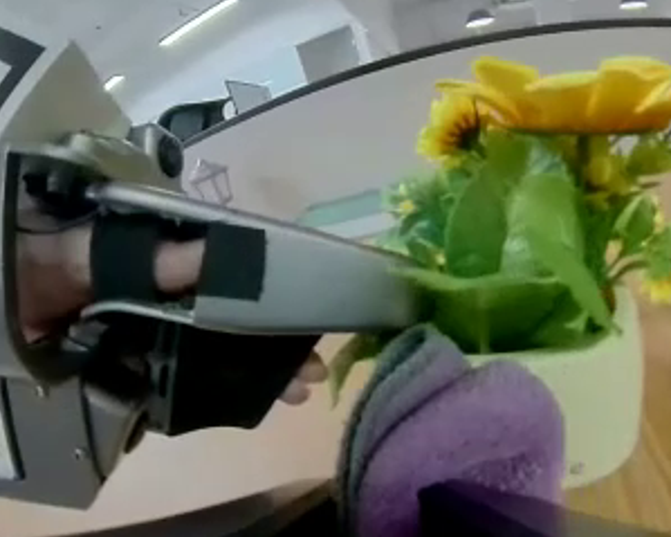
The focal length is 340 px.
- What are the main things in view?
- A gripper, a cloth, a potted plant with flowers, a hand, a chair and ceiling lights.
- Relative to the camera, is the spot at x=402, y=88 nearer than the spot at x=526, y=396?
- No
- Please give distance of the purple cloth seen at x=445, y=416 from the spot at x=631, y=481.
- 0.110 meters
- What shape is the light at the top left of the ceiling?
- Long and straight, like a thin bar.
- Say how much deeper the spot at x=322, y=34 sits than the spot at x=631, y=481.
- 4.257 meters
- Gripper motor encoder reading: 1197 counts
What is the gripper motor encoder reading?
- The gripper motor encoder reads 1197 counts.
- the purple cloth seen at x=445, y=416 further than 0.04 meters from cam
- Yes
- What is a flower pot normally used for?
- It is used to hold and grow or display plants.
